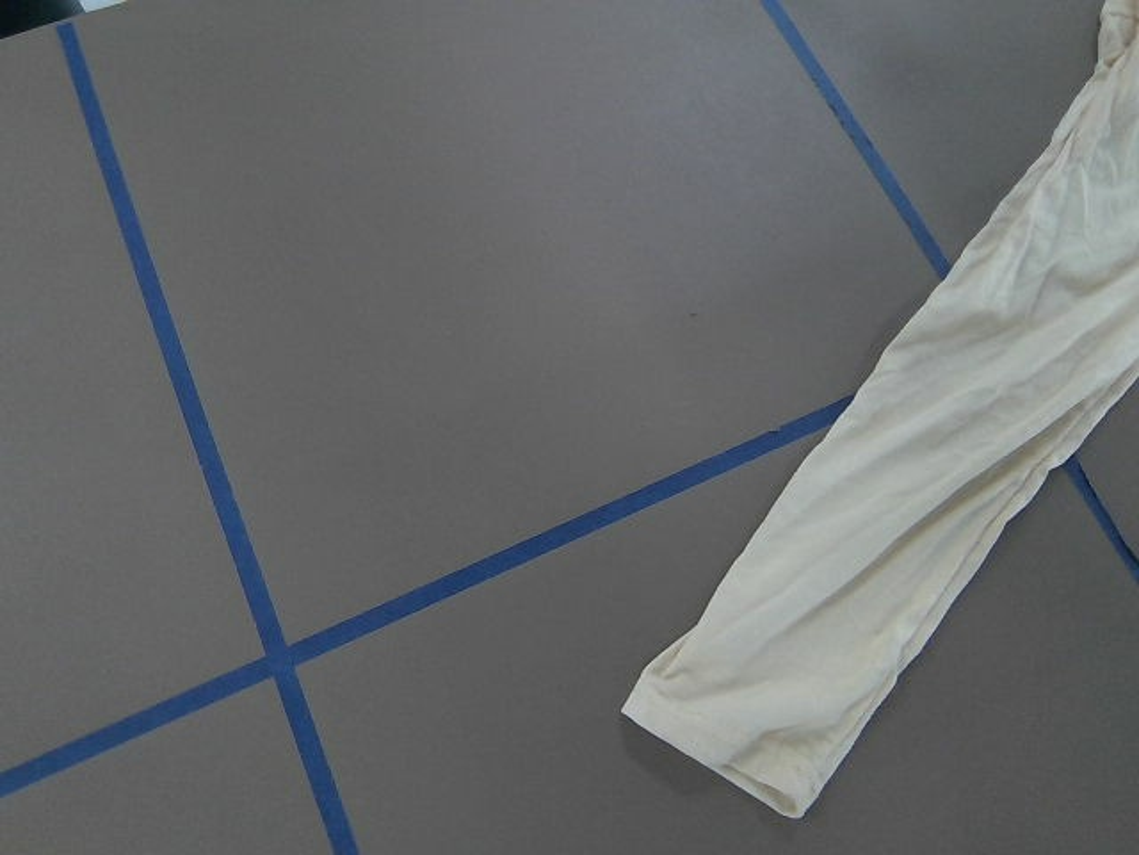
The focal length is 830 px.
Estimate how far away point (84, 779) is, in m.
0.364
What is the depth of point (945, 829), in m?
0.375
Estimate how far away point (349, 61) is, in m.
0.486
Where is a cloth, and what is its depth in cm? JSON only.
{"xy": [1018, 351], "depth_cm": 44.1}
